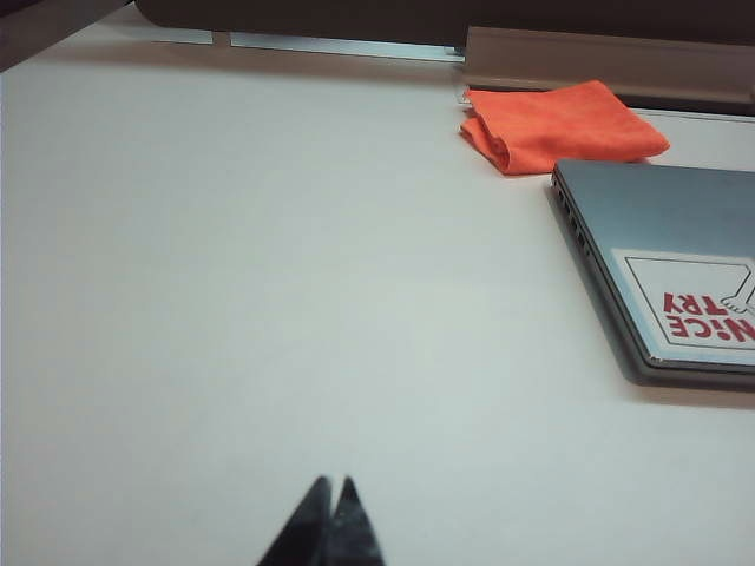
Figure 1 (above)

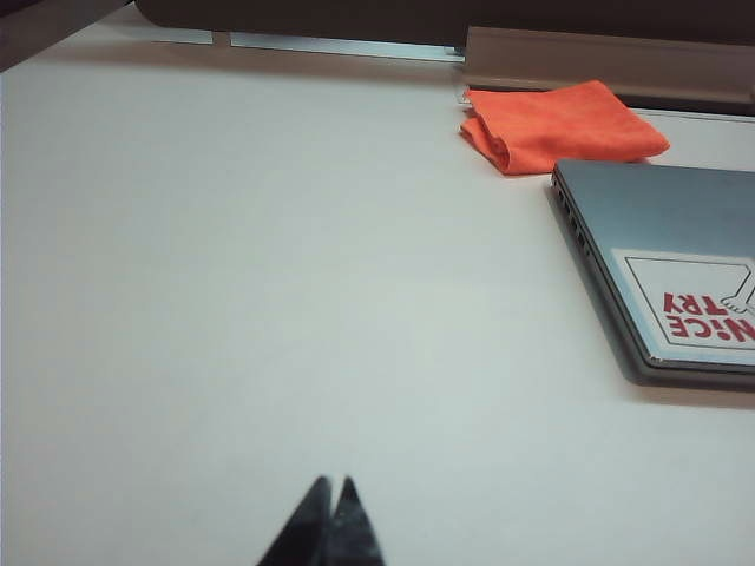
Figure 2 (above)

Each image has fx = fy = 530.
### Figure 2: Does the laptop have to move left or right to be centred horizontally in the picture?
Left.

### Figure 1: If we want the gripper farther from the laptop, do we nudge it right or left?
Left.

